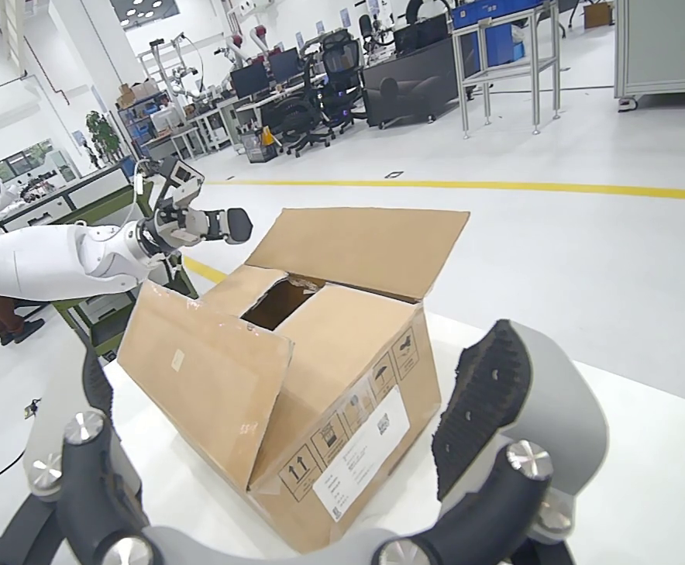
Please report the distance between the lens and the spot at (531, 314). Answer in a sentence.
The spot at (531, 314) lies at roughly 1.46m from the camera.
Please report the distance between the lens and the white label at pixel (360, 446). Answer in a sentence.
The white label at pixel (360, 446) lies at roughly 0.34m from the camera.
Please report the distance between the lens and the spot at (611, 315). Answer in a sentence.
The spot at (611, 315) lies at roughly 1.35m from the camera.
Please report the distance between the lens and the spot at (393, 502). Answer in a sentence.
The spot at (393, 502) lies at roughly 0.38m from the camera.
Please report the distance between the lens and the spot at (98, 335). Answer in a sentence.
The spot at (98, 335) lies at roughly 1.77m from the camera.
Please report the distance between the lens and the spot at (53, 85). Answer in a sentence.
The spot at (53, 85) lies at roughly 5.23m from the camera.
